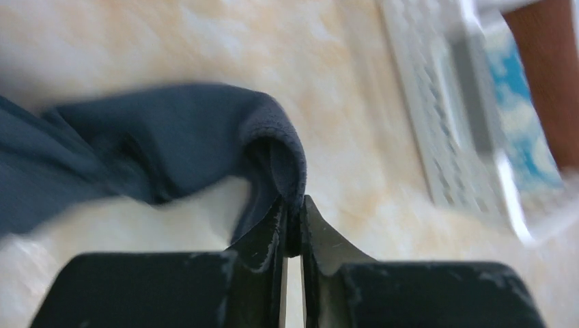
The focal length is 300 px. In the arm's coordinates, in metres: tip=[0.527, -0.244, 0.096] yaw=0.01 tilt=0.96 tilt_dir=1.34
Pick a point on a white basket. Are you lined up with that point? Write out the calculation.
White basket: at (467, 167)
Spot straight below the gripper: (266, 195)
Gap right in the picture: about 0.138 m
Gap up in the picture: about 0.020 m
Picture right, in the arm's axes = (cos(yaw), sin(yaw)) = (cos(0.01), sin(0.01)) = (1.000, 0.010)
Picture up, in the arm's axes = (-sin(yaw), cos(yaw)) = (-0.010, 1.000)
Move = gap right * picture right + gap up * picture up = 0.138 * (1.000, 0.010) + 0.020 * (-0.010, 1.000) = (0.138, 0.021) m
New position = tip + move = (0.527, -0.244) + (0.138, 0.021) = (0.665, -0.223) m
Length of the move = sqrt(0.138^2 + 0.021^2) = 0.140 m
Lined up (within 0.02 m)? 0.140 >= 0.02, so no
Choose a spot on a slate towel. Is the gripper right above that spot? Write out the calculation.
Slate towel: at (145, 145)
Spot straight below the gripper: (266, 195)
Gap right in the picture: about -0.076 m
Gap up in the picture: about 0.032 m
Picture right, in the arm's axes = (cos(yaw), sin(yaw)) = (cos(0.01), sin(0.01)) = (1.000, 0.010)
Picture up, in the arm's axes = (-sin(yaw), cos(yaw)) = (-0.010, 1.000)
Move = gap right * picture right + gap up * picture up = -0.076 * (1.000, 0.010) + 0.032 * (-0.010, 1.000) = (-0.076, 0.031) m
New position = tip + move = (0.527, -0.244) + (-0.076, 0.031) = (0.451, -0.213) m
Length of the move = sqrt((-0.076)^2 + 0.031^2) = 0.082 m
Lined up (within 0.02 m)? 0.082 >= 0.02, so no
